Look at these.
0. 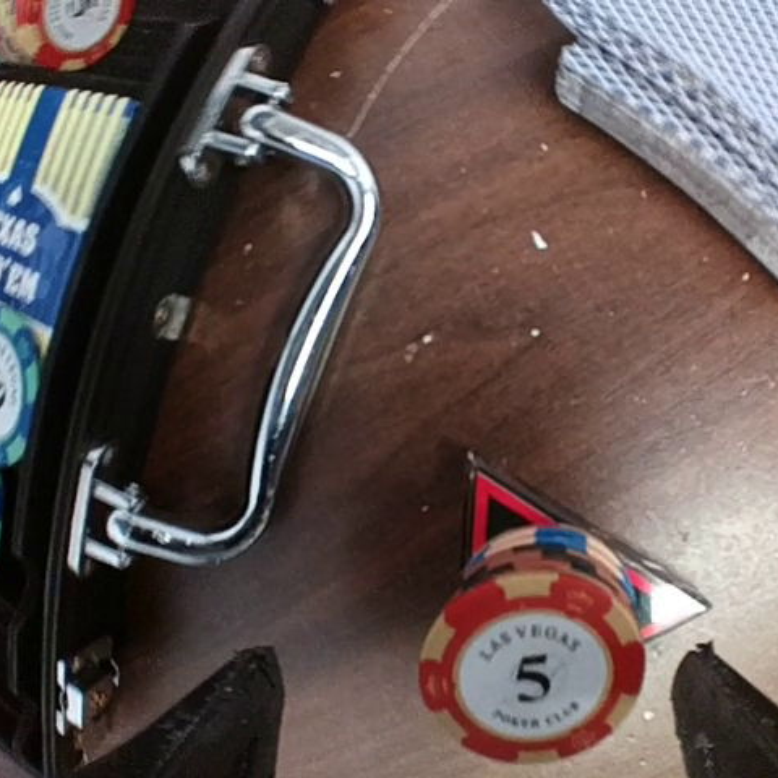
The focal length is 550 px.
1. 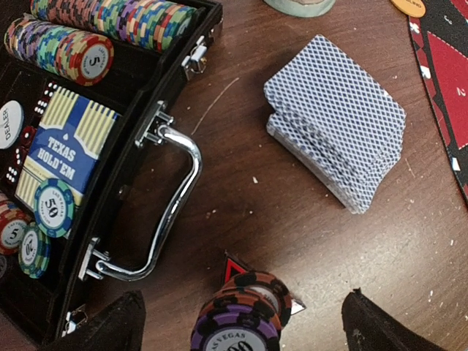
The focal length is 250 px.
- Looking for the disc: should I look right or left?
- left
